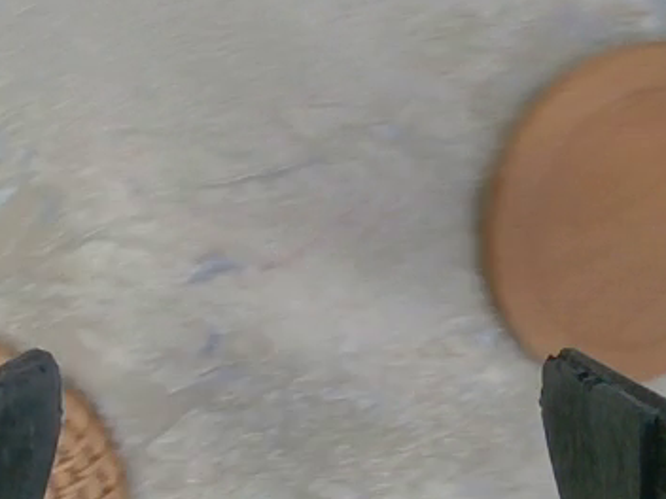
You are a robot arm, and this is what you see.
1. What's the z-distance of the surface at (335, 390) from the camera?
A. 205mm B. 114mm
A
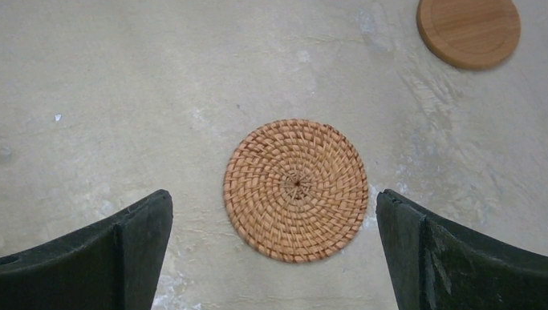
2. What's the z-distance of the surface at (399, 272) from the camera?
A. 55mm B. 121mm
B
